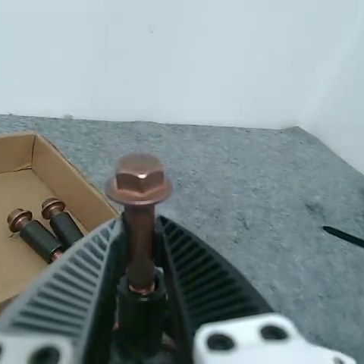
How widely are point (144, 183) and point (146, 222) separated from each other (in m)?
0.01

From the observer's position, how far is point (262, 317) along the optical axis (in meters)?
0.08

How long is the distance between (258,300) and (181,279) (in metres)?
0.02

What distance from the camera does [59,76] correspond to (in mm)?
439

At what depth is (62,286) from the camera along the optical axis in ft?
0.28

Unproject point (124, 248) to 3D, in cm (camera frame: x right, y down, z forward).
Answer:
(-1.9, 2.1, 11.1)

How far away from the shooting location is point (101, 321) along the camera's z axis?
0.08 metres

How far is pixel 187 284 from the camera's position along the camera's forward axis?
9.0 cm

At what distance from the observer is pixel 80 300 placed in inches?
3.27

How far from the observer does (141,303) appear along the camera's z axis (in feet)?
0.41

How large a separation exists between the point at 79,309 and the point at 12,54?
40.5 centimetres

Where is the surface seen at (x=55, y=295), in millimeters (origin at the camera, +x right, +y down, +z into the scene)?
(-31, 28, 83)

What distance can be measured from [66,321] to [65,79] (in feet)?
1.39

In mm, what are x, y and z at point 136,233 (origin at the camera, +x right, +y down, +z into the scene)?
(-15, 17, 111)

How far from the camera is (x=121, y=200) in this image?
0.347ft

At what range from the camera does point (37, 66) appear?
419mm

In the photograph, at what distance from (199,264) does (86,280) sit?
0.100ft
